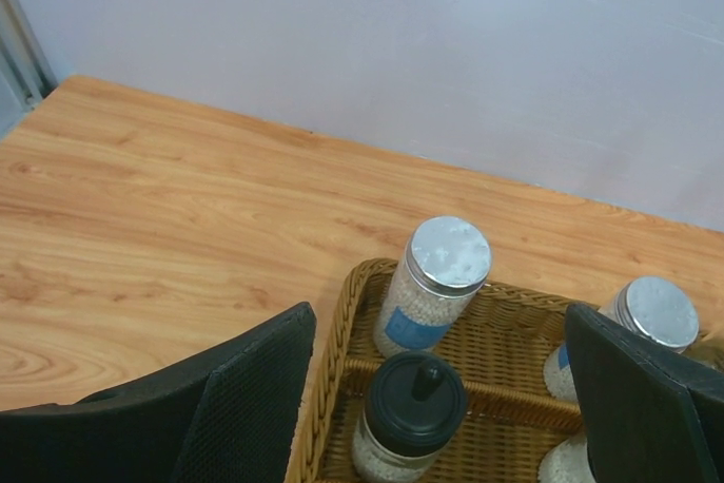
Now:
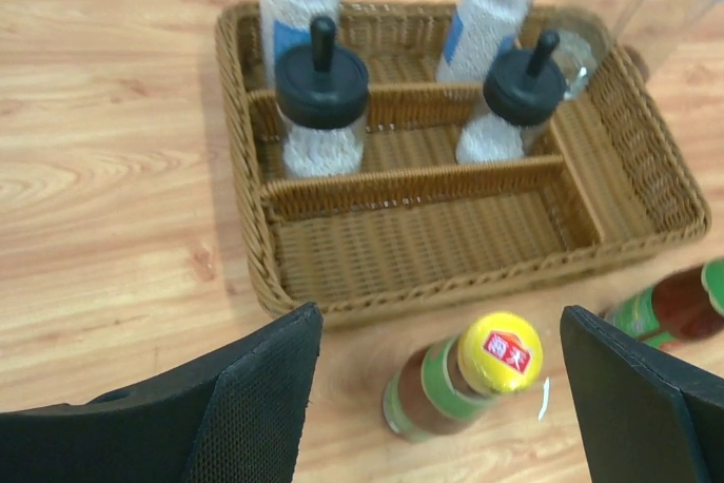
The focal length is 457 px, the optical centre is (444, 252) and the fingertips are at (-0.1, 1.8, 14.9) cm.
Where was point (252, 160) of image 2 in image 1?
[320, 440]
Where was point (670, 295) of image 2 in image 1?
out of view
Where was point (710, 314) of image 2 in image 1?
out of view
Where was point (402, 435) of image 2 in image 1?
out of view
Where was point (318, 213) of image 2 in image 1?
out of view
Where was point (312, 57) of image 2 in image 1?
[413, 383]
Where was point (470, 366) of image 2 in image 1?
out of view
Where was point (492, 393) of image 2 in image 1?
out of view
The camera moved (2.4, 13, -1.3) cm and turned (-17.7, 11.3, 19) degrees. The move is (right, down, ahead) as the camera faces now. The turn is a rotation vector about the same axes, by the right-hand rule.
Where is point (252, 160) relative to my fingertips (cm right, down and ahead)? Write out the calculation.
Match in image 1: (320, 440)
Lens distortion: small
Without the rotation = (320, 440) rotated by (17.7, -11.3, -19) degrees = (279, 341)
Disparity in y = 341 - 160 = 181 px
Pixels from centre = 341 - 252 = 89 px
Depth = (focal length × move down - pixels from centre × move ahead) / disparity = (457 × 13 - 89 × (-1.3)) / 181 = (5941 - (-115.7)) / 181 = 6056.7 / 181 = 33.5 cm
Right of the camera = (x - centre x) × depth / focal length = (252 - 444) × 33.5 / 457 = -14.1 cm
Down from the camera = (y - centre y) × depth / focal length = (160 - 252) × 33.5 / 457 = -6.7 cm
From the fingertips = (right, down, depth) - fingertips = (-14.1, -6.7, 33.5) - (-0.1, 1.8, 14.9) = (-14.0, -8.5, 18.6) cm
Would the fingertips close on that exact spot? no
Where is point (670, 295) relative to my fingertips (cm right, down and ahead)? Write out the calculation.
Match in image 1: out of view, so can't triangulate
Depth by eye ≈ 31.9 cm
Right of the camera = (x - centre x) × depth / focal length = (670 - 444) × 31.9 / 457 = 15.8 cm
Down from the camera = (y - centre y) × depth / focal length = (295 - 252) × 31.9 / 457 = 3.0 cm
From the fingertips = (right, down, depth) - fingertips = (15.8, 3.0, 31.9) - (-0.1, 1.8, 14.9) = (15.9, 1.2, 17.0) cm
Would the fingertips close on that exact spot? no
